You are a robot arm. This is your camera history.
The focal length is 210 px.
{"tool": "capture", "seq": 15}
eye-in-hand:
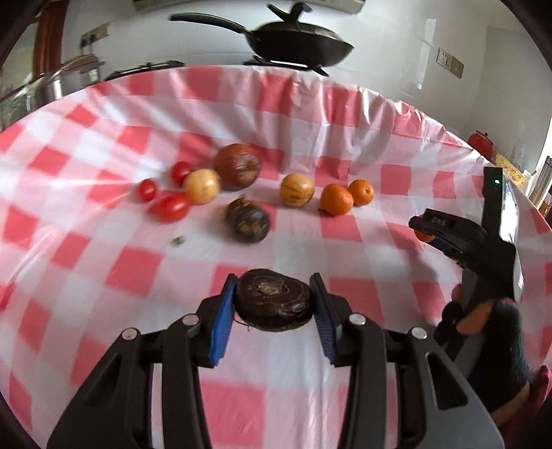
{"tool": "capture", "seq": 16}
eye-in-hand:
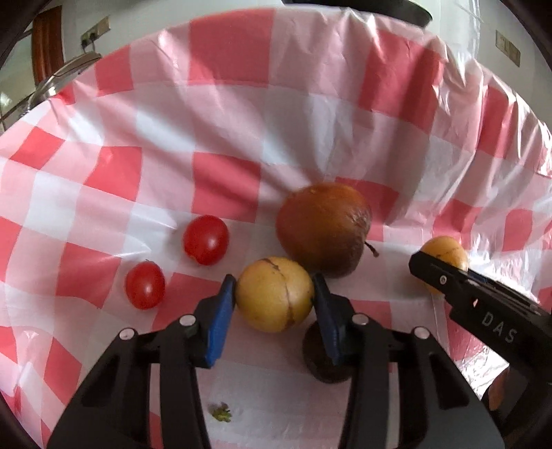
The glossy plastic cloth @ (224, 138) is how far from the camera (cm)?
14.0

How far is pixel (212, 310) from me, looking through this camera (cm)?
8.5

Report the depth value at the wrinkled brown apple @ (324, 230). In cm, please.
11.4

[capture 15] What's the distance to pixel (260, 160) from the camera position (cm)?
29.0

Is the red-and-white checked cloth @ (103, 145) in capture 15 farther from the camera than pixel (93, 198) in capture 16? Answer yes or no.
yes

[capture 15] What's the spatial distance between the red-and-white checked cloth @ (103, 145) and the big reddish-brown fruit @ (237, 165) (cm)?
21.7

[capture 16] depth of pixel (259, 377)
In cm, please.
10.5

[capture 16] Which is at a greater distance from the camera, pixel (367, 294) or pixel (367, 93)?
pixel (367, 294)

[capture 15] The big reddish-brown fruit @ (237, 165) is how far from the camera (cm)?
26.1

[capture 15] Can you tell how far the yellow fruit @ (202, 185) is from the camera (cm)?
24.0

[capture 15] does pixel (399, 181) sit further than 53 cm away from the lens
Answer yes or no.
no

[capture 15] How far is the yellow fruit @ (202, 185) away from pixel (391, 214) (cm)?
28.7

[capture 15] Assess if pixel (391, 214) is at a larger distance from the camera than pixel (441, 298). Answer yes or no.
yes

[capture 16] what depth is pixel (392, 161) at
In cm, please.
12.8

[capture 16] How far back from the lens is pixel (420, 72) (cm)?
7.5

